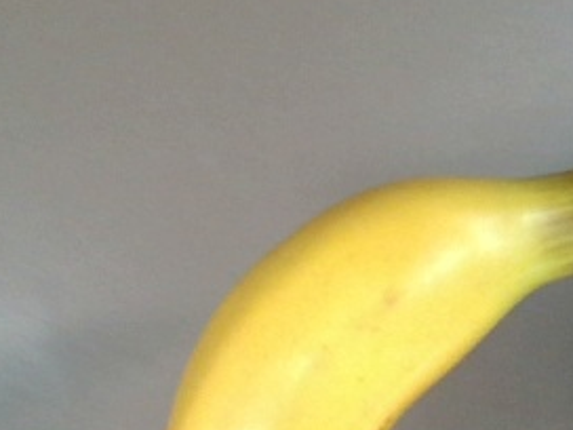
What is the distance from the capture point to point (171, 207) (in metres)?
0.37

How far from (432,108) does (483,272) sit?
0.25 metres

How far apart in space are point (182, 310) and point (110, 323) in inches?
1.31

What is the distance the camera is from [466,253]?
0.437 ft

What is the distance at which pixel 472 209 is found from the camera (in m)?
0.14

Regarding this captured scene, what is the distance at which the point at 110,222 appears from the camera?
37.1 cm

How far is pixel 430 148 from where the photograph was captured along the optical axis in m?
0.38

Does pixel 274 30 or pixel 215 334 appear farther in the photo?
pixel 274 30

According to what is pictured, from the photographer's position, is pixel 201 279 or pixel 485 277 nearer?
pixel 485 277

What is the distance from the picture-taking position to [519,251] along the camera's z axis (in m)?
0.14

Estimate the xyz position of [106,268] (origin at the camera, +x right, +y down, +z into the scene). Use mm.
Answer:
(-82, 25, 370)

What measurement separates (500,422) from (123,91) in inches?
9.00

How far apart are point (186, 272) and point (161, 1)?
0.395 feet

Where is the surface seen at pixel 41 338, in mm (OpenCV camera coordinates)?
(-112, 56, 368)

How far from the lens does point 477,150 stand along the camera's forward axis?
37.6cm

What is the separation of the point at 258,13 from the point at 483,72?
0.10 metres

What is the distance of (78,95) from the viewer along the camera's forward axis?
1.225 feet

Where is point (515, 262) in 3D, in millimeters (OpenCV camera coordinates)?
(38, 8, 136)

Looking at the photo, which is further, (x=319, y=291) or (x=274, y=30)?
(x=274, y=30)

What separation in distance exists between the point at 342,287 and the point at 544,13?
11.30 inches

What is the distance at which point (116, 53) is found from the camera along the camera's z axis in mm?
375
